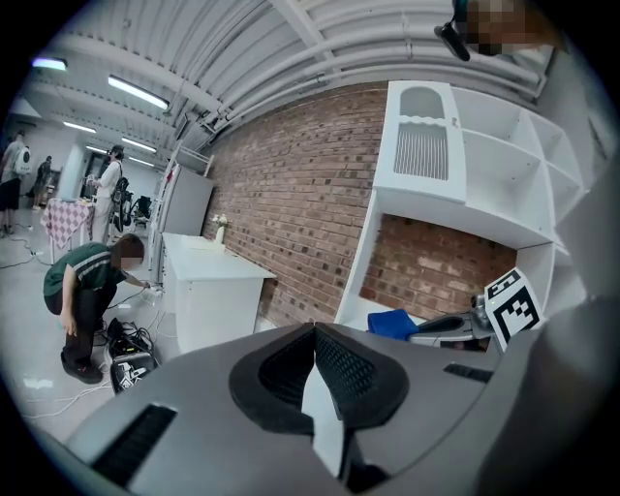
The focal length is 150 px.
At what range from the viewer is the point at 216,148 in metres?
2.090

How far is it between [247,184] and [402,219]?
1406 mm

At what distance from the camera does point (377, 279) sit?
0.709 meters

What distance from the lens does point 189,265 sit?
0.642 meters

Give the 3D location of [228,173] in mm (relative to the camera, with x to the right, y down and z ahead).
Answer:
(-1103, -988, 1625)

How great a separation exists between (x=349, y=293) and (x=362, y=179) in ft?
2.171

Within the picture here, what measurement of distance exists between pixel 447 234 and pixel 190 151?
316.8 centimetres

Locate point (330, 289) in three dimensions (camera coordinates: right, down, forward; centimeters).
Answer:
(10.2, 22.9, 83.2)

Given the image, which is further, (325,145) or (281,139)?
(281,139)

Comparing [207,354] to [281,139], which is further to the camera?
[281,139]

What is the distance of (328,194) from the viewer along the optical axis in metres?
0.889

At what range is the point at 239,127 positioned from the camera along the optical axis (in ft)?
5.742

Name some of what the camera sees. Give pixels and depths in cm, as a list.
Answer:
- cloth (393, 323): 21.4 cm

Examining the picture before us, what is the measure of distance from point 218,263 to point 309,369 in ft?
3.150

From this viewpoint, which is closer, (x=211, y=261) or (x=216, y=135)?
(x=211, y=261)

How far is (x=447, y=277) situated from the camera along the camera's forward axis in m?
0.544

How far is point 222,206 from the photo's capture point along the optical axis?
1.572 m

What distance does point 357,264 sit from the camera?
476 millimetres
